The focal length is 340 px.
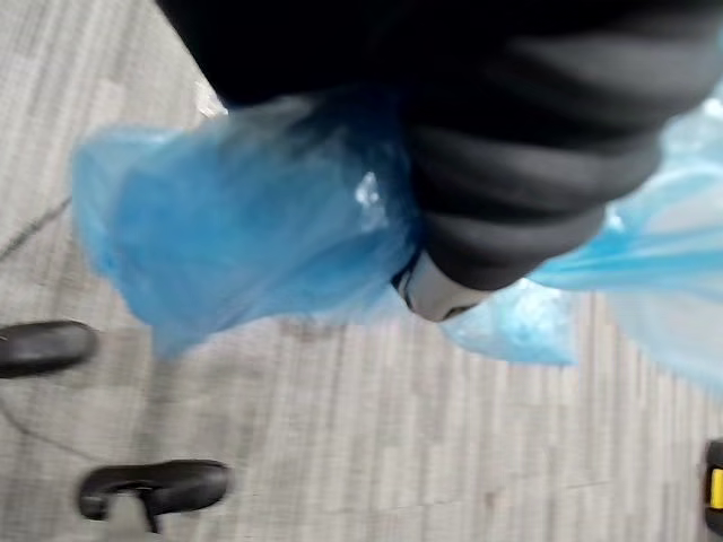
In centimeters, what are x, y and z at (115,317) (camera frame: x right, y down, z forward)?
(-37.2, 5.4, 49.5)

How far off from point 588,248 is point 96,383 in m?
0.61

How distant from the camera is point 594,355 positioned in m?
1.02

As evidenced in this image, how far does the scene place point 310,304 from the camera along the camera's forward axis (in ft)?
0.34

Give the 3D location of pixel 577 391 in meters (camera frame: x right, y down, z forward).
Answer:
(0.585, 0.313, 0.966)

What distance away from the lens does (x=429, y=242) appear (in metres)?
0.07

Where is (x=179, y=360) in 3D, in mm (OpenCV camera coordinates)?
(-297, 124, 526)

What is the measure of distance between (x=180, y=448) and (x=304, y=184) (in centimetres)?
58.7

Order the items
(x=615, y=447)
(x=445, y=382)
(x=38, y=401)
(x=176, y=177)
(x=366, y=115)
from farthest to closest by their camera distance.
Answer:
(x=615, y=447) > (x=445, y=382) > (x=38, y=401) > (x=176, y=177) > (x=366, y=115)

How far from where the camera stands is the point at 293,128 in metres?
0.08

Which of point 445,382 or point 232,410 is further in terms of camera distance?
point 445,382

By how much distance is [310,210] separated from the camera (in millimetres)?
83

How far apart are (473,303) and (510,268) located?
23 mm

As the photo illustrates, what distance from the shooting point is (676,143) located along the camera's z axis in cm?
7.4

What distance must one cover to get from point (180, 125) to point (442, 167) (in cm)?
63.4

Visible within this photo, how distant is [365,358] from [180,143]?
0.62 m

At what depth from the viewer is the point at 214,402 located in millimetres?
544

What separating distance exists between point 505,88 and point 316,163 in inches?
1.73

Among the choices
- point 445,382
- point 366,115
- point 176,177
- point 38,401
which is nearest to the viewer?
point 366,115

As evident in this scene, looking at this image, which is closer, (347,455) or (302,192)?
(302,192)

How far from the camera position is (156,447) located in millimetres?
503

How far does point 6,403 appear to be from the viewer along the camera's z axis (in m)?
0.44

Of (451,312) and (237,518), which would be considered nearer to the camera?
(451,312)
